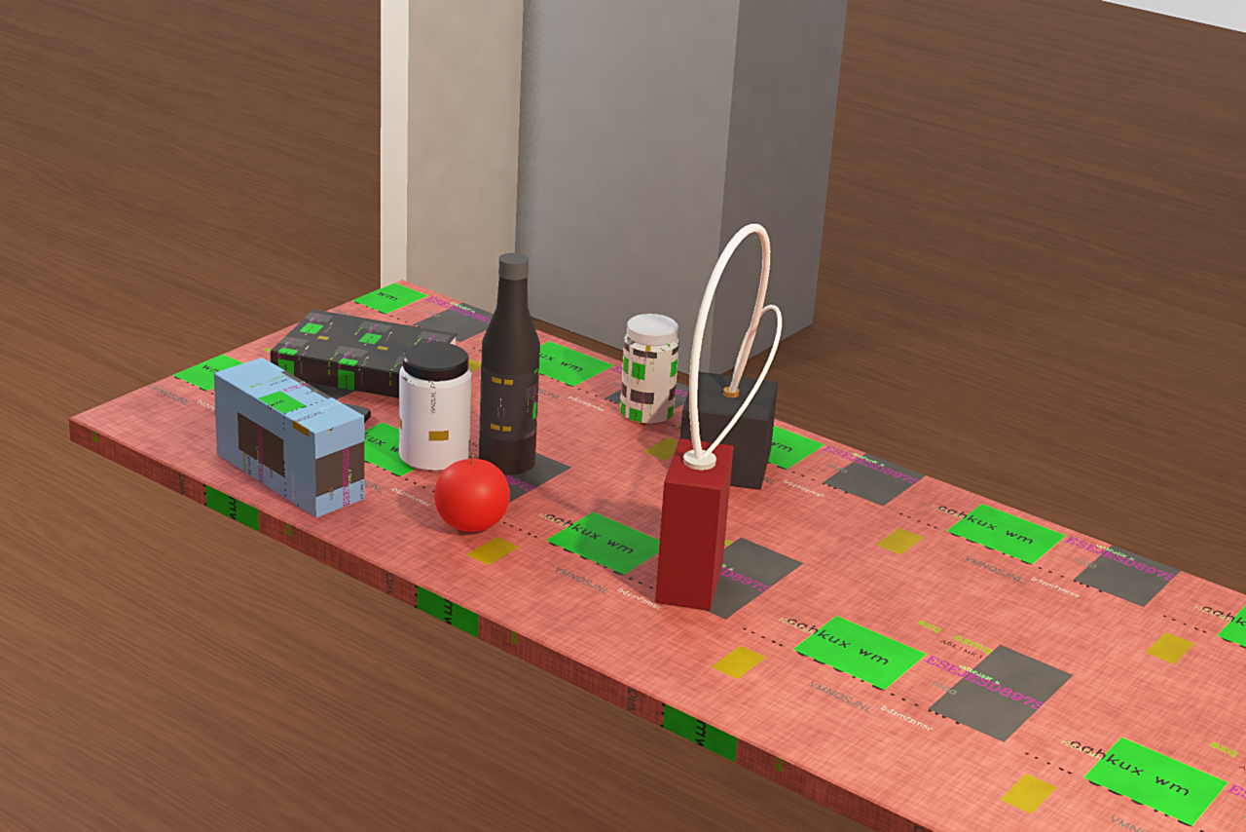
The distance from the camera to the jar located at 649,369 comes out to 2.2 m.
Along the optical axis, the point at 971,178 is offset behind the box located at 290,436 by 2.8 m.
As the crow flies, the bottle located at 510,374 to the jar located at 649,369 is 0.2 m.
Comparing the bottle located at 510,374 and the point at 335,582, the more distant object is the point at 335,582.
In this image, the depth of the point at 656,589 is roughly 1.9 m.
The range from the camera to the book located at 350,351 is 2.3 m.
